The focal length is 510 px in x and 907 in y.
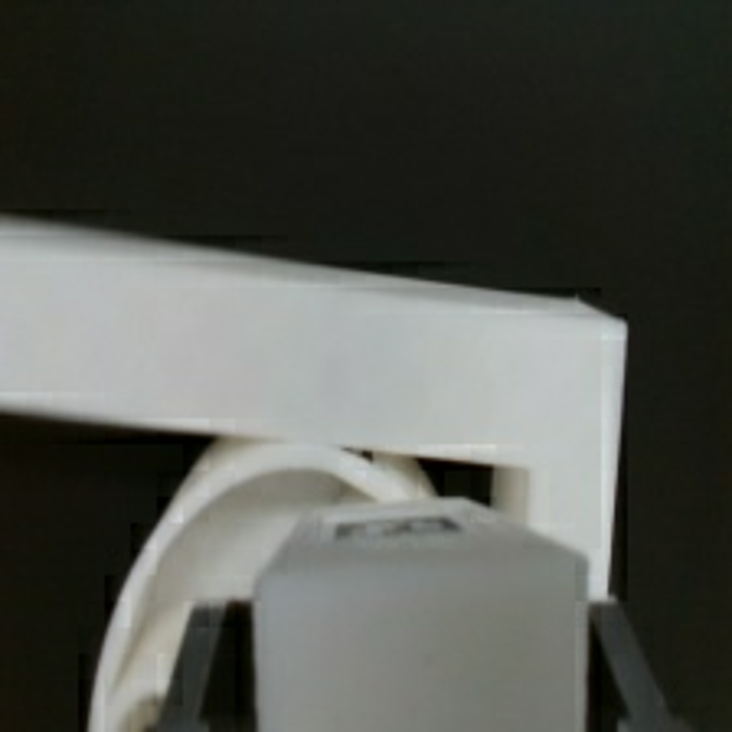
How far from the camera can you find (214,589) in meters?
0.14

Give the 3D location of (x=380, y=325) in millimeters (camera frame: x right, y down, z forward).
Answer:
(2, -4, 116)

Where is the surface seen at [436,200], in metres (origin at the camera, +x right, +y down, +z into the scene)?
(0.018, -0.025, 0.142)

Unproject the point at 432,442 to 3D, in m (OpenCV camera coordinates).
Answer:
(0.014, 0.011, 0.119)

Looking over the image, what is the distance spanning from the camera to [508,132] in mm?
141

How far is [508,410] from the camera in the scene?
0.12 meters

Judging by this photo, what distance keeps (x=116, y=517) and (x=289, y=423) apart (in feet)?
0.21

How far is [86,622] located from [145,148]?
0.08 metres

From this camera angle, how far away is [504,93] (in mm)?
139

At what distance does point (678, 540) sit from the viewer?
154 mm

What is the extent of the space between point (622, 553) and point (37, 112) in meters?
0.18

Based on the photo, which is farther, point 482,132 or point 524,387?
point 482,132

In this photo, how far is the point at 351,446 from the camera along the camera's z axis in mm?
118

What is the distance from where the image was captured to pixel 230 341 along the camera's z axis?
4.52 inches

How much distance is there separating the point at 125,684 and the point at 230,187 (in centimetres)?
7.4

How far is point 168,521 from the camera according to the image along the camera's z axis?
120 mm

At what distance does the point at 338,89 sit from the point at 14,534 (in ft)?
0.38

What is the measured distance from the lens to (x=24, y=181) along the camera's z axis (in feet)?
0.45

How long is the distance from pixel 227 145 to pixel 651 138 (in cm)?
11.6

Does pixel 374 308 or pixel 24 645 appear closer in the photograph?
pixel 374 308
